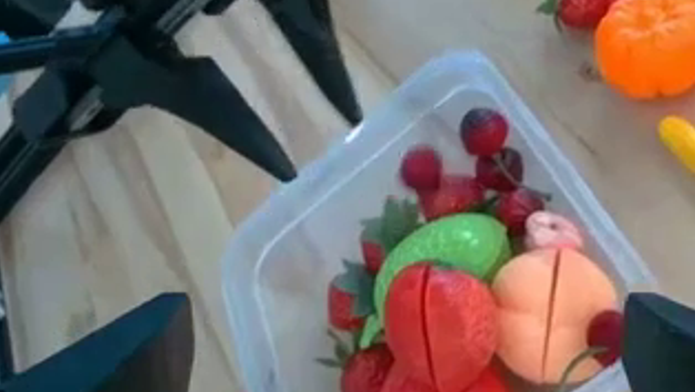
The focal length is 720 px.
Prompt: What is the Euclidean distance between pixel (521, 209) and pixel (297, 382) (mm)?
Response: 162

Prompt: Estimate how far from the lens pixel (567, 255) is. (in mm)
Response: 276

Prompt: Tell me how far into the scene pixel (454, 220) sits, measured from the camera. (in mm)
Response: 310

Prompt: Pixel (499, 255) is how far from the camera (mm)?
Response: 299

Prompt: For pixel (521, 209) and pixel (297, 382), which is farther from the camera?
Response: pixel (297, 382)

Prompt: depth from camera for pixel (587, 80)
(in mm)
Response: 357

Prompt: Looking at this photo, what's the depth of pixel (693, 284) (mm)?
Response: 288

